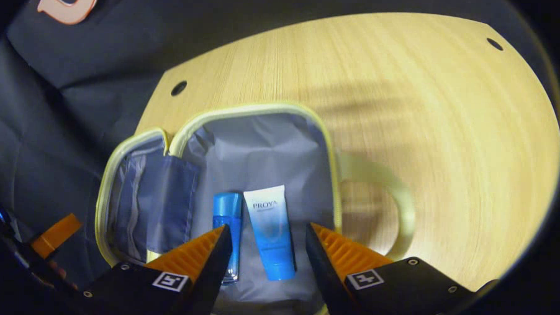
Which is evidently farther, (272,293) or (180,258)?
(272,293)

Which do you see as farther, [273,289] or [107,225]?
[107,225]

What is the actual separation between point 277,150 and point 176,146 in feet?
0.45

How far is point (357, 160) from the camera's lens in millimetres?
228

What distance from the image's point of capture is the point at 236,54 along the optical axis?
1.270 ft

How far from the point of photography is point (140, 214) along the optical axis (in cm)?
25.9

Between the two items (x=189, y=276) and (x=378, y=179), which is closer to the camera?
(x=189, y=276)

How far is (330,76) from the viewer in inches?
11.18

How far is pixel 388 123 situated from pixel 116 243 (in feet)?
1.67

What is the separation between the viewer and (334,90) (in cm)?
27.3

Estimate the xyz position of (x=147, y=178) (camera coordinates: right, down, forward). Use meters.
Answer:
(-0.224, 0.045, 0.284)

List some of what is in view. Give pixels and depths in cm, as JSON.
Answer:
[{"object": "white-and-blue tube", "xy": [270, 230], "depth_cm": 19.0}, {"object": "small suitcase", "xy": [262, 118], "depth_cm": 22.6}, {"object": "blue bottle", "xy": [227, 218], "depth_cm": 21.8}, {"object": "wooden table", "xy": [424, 118], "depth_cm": 21.1}]

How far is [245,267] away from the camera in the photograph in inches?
8.15

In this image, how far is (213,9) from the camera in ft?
0.93

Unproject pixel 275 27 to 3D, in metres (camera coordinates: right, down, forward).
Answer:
(-0.005, -0.334, 0.362)

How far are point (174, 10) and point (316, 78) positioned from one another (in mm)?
338

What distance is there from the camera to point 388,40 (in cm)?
26.9

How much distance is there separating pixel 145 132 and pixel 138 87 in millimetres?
355
